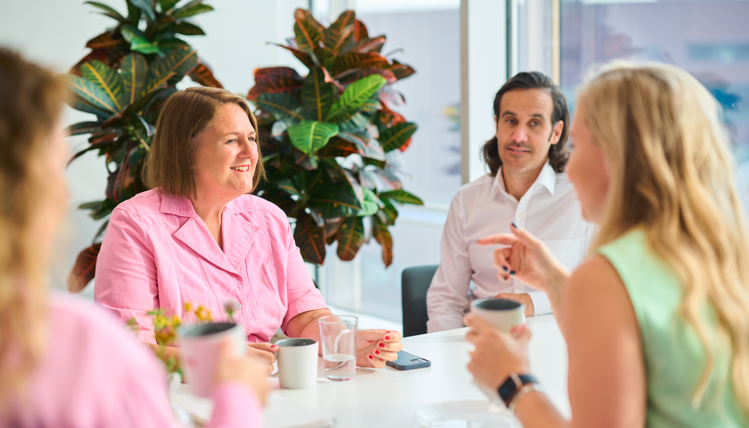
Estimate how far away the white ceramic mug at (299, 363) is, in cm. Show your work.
Opposite edges: (296, 337), (296, 388)
Real size across the view ≈ 11.7 cm
Apparent size = 388 − 337 = 51 px
Focal length ≈ 610 px
Distance = focal length × real size / apparent size = 610 × 11.7 / 51 = 139.9 cm
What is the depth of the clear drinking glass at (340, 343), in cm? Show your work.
Opposite edges: (338, 315), (338, 380)
Real size across the view ≈ 16.0 cm
Apparent size = 380 − 315 = 65 px
Distance = focal length × real size / apparent size = 610 × 16.0 / 65 = 150.2 cm
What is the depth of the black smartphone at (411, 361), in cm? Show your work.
Opposite edges: (385, 362), (430, 365)
Real size across the view ≈ 11.5 cm
Apparent size = √((430 − 385)² + (365 − 362)²) = 45 px
Distance = focal length × real size / apparent size = 610 × 11.5 / 45 = 155.9 cm
